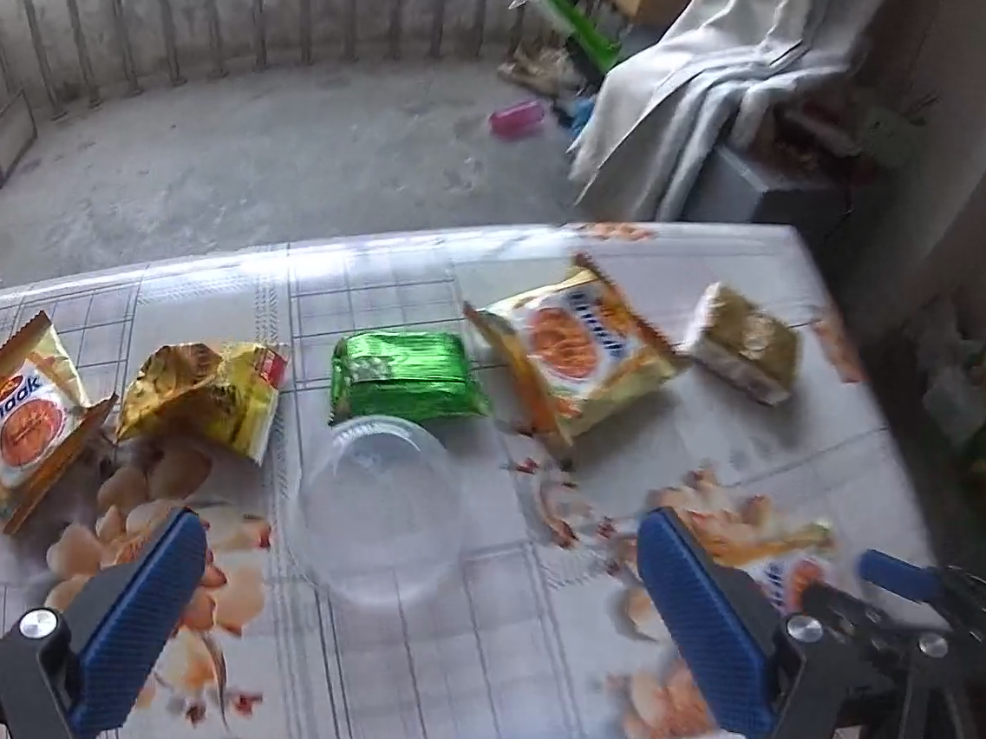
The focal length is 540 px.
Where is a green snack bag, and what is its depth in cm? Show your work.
Location: (416, 377)
Opposite edges: (332, 377), (471, 375)
Apparent size = √((471 - 332)² + (377 - 375)²) = 139 px
True size ≈ 6.8 cm
Depth = focal length · true size / apparent size = 540 · 6.8 / 139 = 26.4 cm
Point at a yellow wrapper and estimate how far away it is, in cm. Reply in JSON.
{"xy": [214, 393], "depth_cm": 22.9}
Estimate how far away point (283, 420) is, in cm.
25.9
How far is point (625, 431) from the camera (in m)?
0.266
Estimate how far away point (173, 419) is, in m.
0.229
